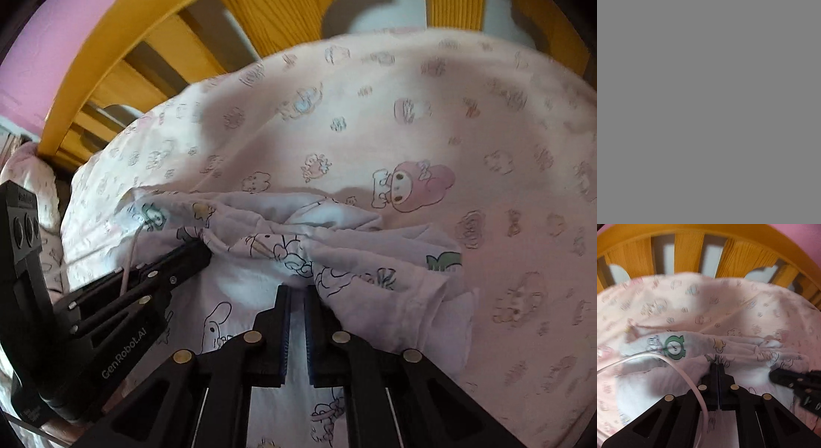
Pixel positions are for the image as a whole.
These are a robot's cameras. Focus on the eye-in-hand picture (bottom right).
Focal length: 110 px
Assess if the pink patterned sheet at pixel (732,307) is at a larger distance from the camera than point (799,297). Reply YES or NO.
NO
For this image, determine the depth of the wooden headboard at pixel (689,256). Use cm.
Looks like 16.3 centimetres.
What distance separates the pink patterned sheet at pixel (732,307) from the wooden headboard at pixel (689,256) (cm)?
13.3 centimetres
